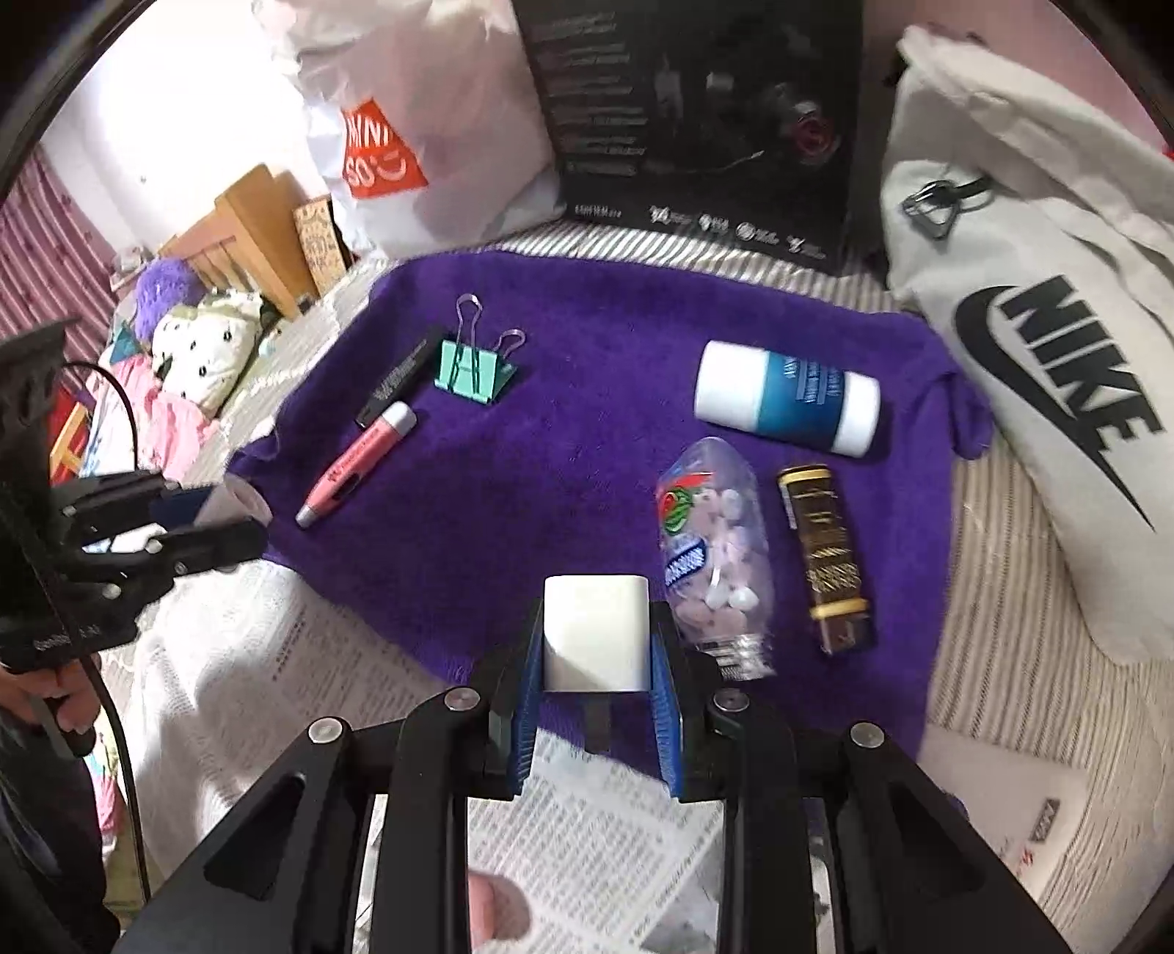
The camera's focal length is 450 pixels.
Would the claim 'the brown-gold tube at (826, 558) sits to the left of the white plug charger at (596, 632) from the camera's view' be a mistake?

Yes.

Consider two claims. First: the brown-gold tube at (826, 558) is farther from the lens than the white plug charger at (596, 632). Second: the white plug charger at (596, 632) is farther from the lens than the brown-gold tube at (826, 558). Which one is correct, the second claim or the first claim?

The first claim.

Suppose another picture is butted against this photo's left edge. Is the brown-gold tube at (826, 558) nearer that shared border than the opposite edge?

No.

